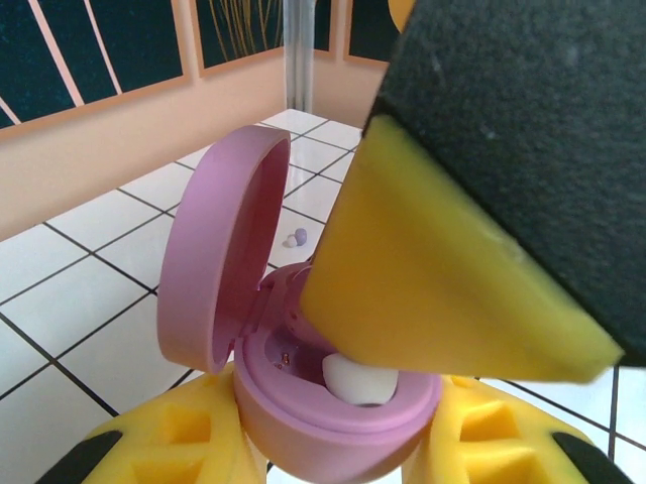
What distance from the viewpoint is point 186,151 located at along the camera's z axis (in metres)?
0.643

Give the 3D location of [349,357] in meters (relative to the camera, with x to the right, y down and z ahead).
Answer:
(0.005, 0.018, 0.065)

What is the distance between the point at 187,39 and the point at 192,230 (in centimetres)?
61.5

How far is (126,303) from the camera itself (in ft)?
1.254

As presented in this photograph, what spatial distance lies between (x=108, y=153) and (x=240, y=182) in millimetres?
551

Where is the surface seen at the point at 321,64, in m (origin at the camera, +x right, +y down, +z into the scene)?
(0.001, -0.355, 0.782)

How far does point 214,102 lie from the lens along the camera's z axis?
0.659 meters

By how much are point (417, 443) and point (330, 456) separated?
1.5cm

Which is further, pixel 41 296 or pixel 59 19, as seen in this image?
pixel 59 19

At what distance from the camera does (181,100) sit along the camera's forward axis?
0.600 meters

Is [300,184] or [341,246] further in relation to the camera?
[300,184]

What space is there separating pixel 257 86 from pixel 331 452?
758 mm

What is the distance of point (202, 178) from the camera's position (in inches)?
2.51

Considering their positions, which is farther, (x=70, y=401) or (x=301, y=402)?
(x=70, y=401)

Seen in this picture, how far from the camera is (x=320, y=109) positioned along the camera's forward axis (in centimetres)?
83.5

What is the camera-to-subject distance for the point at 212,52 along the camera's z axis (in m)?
0.620

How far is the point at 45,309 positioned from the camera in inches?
14.65
